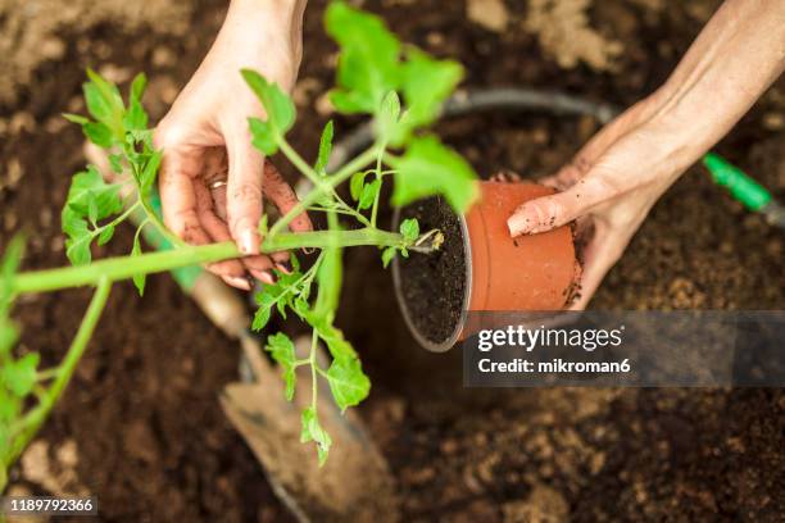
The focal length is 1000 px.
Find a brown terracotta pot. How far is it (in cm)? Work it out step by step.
Position in the image: (507, 262)
Edges: (423, 345), (552, 189)
Size in pixels = √((552 − 423)² + (345 − 189)²) = 202 px
Actual size ≈ 12.2 cm
Distance = focal length × actual size / size in pixels = 1000 × 12.2 / 202 = 60.4 cm
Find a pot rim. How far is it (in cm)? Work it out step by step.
Position in the image: (463, 304)
Edges: (435, 351), (453, 212)
Size in pixels = √((453 − 435)² + (351 − 212)²) = 140 px
Actual size ≈ 8.8 cm
Distance = focal length × actual size / size in pixels = 1000 × 8.8 / 140 = 62.9 cm
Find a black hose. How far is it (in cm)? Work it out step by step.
Position in the image: (486, 105)
Edges: (335, 146), (617, 108)
Size in pixels = √((617 − 335)² + (146 − 108)²) = 285 px
Actual size ≈ 23.1 cm
Distance = focal length × actual size / size in pixels = 1000 × 23.1 / 285 = 81.1 cm
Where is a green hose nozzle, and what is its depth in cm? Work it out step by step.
Position in the image: (736, 182)
Edges: (703, 157), (765, 205)
Size in pixels = √((765 − 703)² + (205 − 157)²) = 78 px
Actual size ≈ 5.9 cm
Distance = focal length × actual size / size in pixels = 1000 × 5.9 / 78 = 75.6 cm
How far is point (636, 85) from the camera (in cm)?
86.4
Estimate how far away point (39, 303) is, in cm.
84.4
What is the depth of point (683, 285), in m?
0.749
